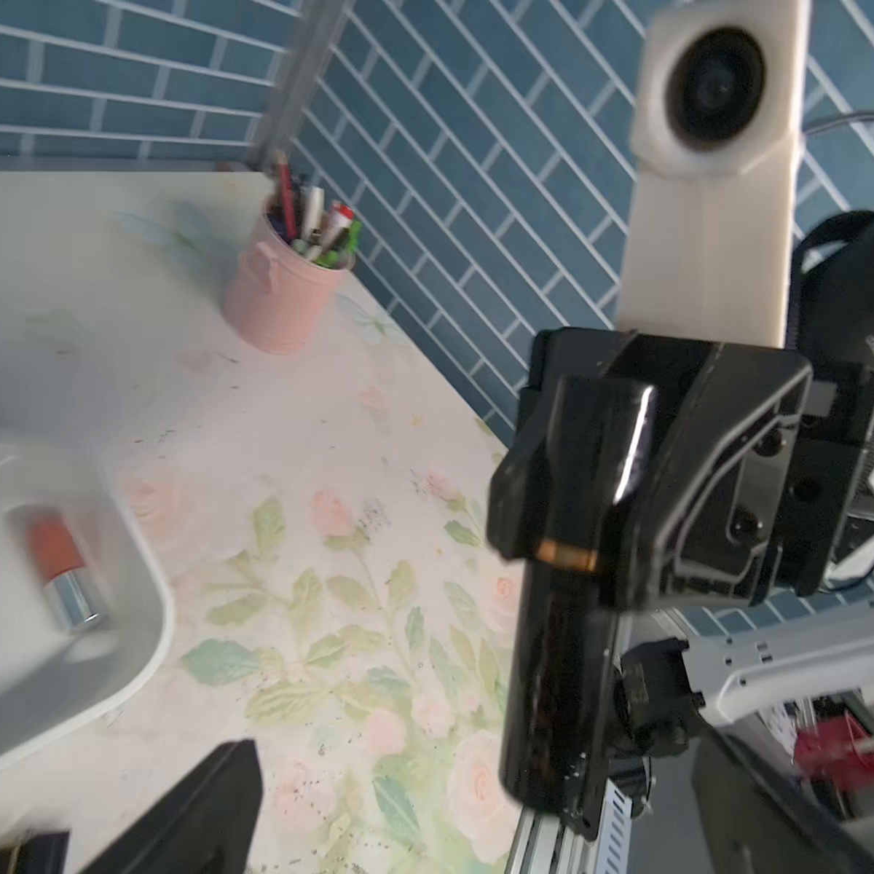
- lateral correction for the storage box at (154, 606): left
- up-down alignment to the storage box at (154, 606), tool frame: down: 4.2 inches
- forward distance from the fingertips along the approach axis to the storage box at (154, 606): 6.2 inches
